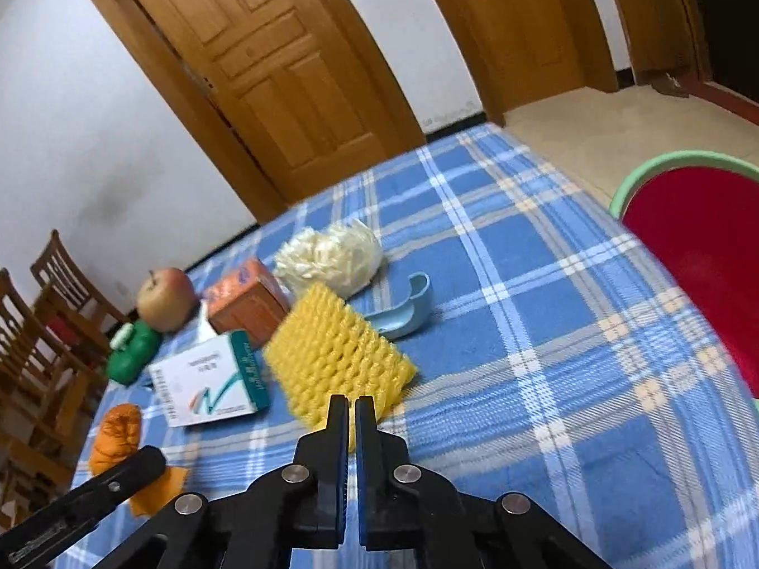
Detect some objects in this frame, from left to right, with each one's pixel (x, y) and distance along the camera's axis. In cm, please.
wooden chair: [80, 285]; 149.1 cm
green plastic bottle: [124, 364]; 31.8 cm
orange cardboard box: [248, 298]; 22.1 cm
yellow textured sponge: [323, 348]; 16.7 cm
blue plastic hook: [397, 321]; 18.0 cm

